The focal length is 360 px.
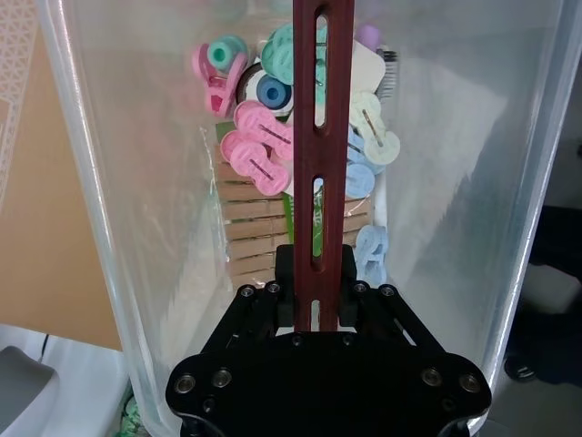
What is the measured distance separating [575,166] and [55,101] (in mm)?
1461

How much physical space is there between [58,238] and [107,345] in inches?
6.95

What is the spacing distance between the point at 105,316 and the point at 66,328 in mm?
59

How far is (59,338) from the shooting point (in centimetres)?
66.5

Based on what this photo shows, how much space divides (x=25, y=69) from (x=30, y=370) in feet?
1.411

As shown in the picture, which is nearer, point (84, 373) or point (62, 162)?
point (62, 162)

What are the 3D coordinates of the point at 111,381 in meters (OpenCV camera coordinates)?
(-0.421, 0.385, 0.837)

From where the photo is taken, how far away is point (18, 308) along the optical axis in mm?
492

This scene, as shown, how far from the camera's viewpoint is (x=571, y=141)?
45.36 inches

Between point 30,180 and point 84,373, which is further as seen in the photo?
point 84,373

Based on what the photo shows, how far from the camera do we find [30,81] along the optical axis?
15.57 inches

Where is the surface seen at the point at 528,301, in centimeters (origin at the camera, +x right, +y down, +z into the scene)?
(89.5, 30.9, 132.1)

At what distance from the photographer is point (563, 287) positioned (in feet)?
4.242

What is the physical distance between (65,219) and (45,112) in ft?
0.443

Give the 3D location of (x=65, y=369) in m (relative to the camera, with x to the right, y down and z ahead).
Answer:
(-0.447, 0.299, 0.703)

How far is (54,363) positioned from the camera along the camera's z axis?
2.231ft

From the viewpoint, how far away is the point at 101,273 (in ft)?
1.611

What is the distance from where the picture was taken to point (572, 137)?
1.147m

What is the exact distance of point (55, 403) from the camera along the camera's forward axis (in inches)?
22.70

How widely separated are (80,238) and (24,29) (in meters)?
0.245
